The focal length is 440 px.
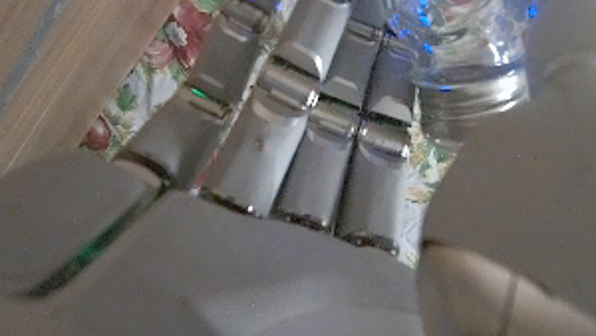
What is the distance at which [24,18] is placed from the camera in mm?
297

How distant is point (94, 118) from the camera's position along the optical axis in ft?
2.112

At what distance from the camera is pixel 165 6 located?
526 millimetres

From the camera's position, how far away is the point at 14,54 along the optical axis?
32.0cm

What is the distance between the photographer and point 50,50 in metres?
0.361

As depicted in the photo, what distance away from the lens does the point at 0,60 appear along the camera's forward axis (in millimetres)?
313

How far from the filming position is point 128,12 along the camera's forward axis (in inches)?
17.26

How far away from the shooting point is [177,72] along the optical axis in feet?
2.028

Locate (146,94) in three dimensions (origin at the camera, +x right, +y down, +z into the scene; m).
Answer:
(-0.205, -0.098, 0.646)

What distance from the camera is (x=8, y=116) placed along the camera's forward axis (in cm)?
39.4
